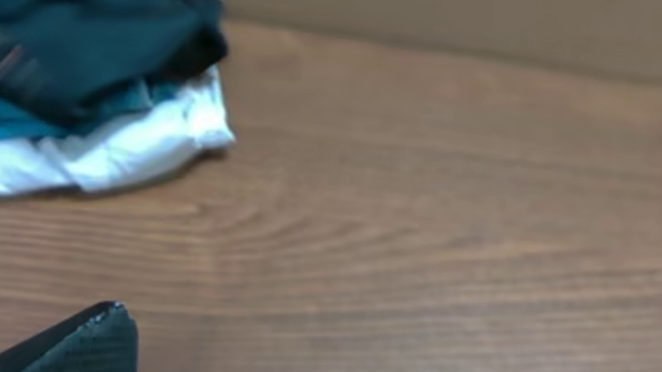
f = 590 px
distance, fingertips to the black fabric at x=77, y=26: 33.6 cm
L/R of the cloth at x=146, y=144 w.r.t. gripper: left
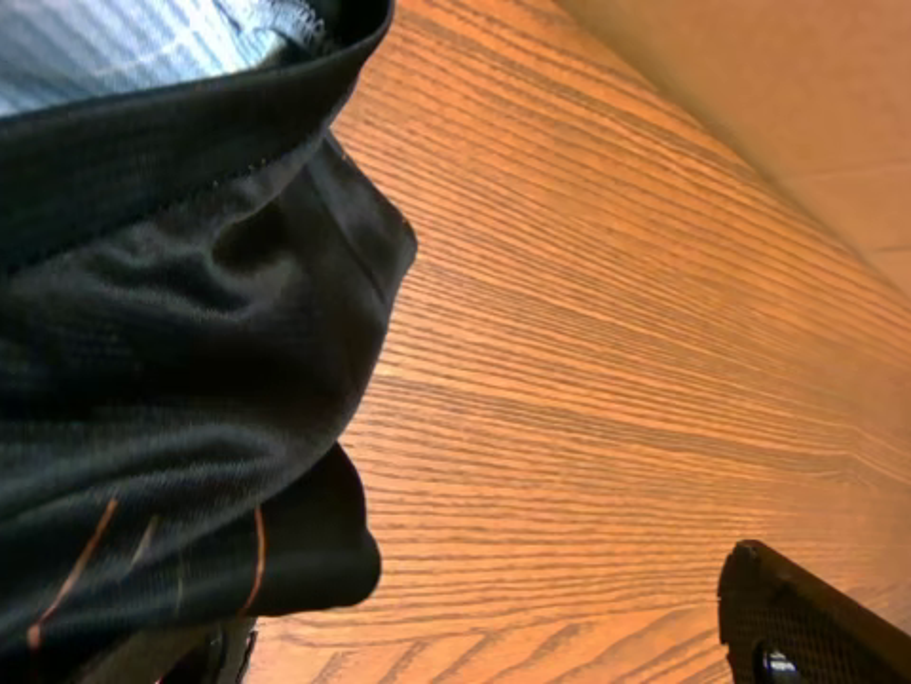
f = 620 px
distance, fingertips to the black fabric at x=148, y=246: 10.7 cm
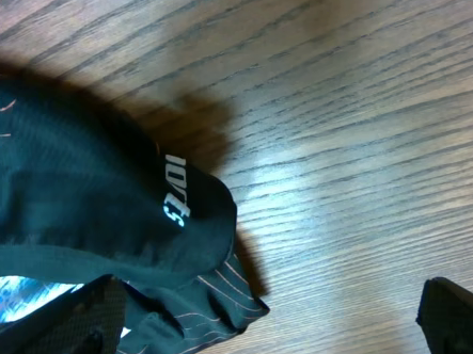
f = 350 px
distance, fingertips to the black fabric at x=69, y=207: 8.9 cm
